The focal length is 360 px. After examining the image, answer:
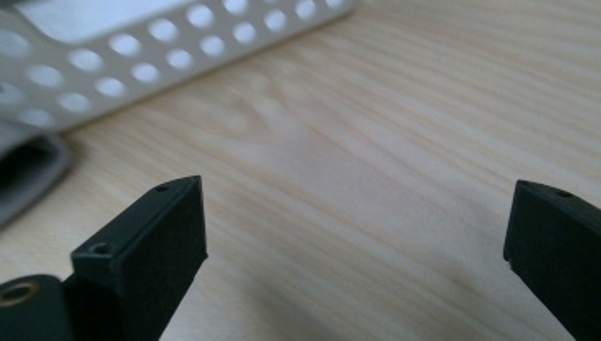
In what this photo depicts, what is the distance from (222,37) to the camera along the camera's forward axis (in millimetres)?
145

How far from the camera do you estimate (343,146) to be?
138 mm

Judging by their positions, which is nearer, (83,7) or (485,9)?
(485,9)

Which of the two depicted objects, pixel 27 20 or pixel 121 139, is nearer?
pixel 27 20

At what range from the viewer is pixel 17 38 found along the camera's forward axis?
112 mm

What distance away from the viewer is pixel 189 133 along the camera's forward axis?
14.8 cm

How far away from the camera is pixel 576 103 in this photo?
0.440ft

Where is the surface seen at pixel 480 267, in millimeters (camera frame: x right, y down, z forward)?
(57, 31, 111)

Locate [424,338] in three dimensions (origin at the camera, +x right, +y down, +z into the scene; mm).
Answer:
(37, 50, 104)

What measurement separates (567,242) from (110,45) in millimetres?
144

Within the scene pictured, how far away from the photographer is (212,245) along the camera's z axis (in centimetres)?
12.5

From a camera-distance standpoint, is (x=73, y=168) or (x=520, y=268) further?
(x=73, y=168)

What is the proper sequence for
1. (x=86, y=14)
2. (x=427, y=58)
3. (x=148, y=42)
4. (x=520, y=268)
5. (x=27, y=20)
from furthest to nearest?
(x=86, y=14)
(x=427, y=58)
(x=148, y=42)
(x=27, y=20)
(x=520, y=268)

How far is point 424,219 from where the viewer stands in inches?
4.76

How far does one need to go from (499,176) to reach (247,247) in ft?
0.302

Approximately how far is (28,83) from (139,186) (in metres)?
0.049

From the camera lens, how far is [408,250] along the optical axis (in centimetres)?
11.7

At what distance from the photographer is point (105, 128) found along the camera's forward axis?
0.504ft

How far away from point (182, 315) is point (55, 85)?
0.302ft

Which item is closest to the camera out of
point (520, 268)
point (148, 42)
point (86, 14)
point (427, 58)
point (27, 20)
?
point (520, 268)

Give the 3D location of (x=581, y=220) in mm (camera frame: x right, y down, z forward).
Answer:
(55, 10, 67)
